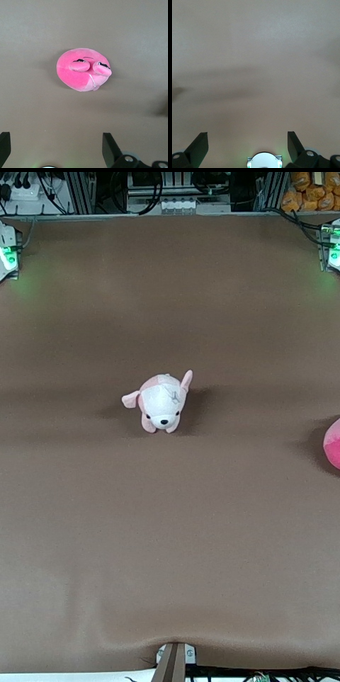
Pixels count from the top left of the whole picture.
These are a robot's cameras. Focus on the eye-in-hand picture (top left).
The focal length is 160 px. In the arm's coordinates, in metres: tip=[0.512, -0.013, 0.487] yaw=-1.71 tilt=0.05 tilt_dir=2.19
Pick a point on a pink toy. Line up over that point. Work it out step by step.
Pink toy: at (83, 69)
Spot straight below the gripper: (68, 84)
Error right in the image ≈ 0.049 m
Error up in the image ≈ 0.065 m
Image right, in the arm's axes = (cos(yaw), sin(yaw)) = (cos(-1.71), sin(-1.71)) = (-0.139, -0.990)
Image up, in the arm's axes = (-sin(yaw), cos(yaw)) = (0.990, -0.139)
Move = error right * image right + error up * image up = 0.049 * (-0.139, -0.990) + 0.065 * (0.990, -0.139) = (0.058, -0.058) m
New position = tip + move = (0.512, -0.013) + (0.058, -0.058) = (0.570, -0.071) m
Length of the move = sqrt(0.058^2 + (-0.058)^2) = 0.082 m
Lined up to begin with (within 0.02 m)? 0.082 >= 0.02, so no
